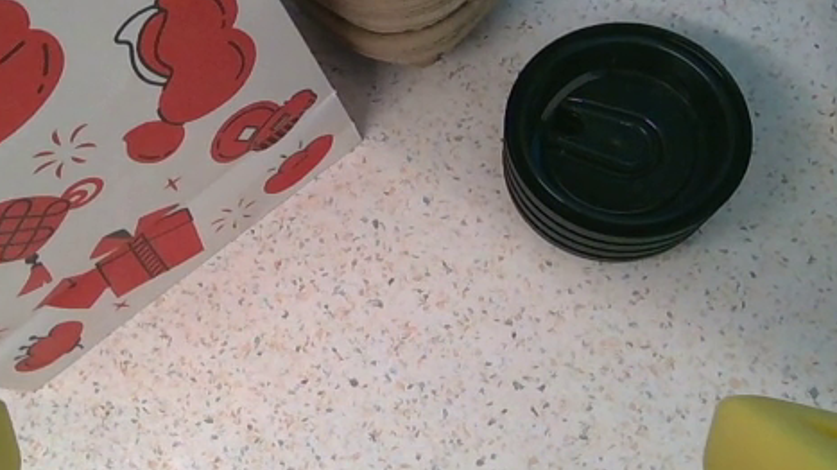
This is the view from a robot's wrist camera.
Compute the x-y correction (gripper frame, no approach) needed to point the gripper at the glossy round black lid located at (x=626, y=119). 11.0 cm to the right / 3.4 cm down
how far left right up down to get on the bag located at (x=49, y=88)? 9.1 cm to the left / 0.2 cm up
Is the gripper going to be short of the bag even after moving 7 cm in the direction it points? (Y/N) Y
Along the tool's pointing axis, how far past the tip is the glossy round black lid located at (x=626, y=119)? 19.7 cm
